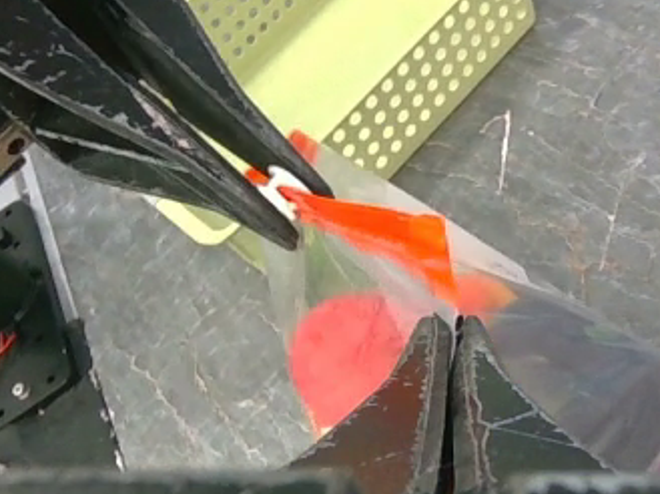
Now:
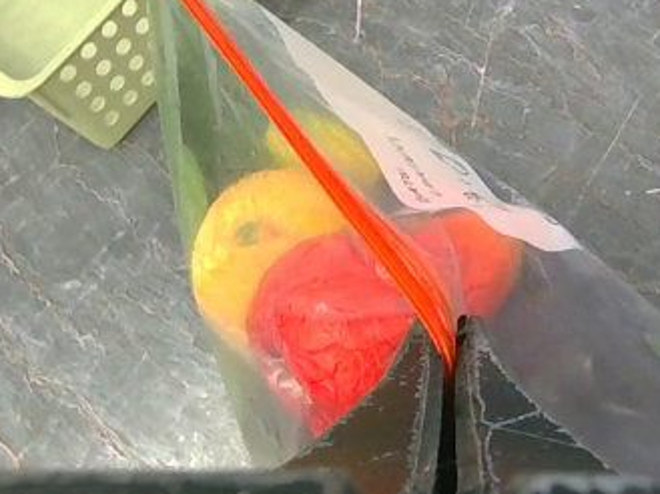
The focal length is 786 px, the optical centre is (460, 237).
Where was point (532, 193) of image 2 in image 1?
[655, 333]
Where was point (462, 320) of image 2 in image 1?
moved
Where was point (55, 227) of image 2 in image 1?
[238, 353]
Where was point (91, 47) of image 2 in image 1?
hidden
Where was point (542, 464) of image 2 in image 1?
on the gripper
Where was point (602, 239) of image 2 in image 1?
out of view
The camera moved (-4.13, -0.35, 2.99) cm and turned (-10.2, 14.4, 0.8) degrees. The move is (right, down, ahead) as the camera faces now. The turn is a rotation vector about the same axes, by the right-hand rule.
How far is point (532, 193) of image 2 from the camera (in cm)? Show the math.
In image 1: (655, 333)
Lens distortion: small
With the camera's turn undone = (655, 333) rotated by (10.2, -14.4, -0.8) degrees = (453, 190)
Shift in x = 453 - 532 = -79 px
Pixels from centre = 453 - 460 = -7 px
Depth = (focal length · move right - pixels from centre · move ahead) / shift = (786 · (-4.13) - (-7) · 2.99) / (-79) = (-3246.18 - (-20.93)) / (-79) = -3225.25 / (-79) = 40.8 cm
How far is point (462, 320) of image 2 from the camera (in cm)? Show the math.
In image 1: it moved, so can't triangulate
Depth by eye ≈ 14.7 cm
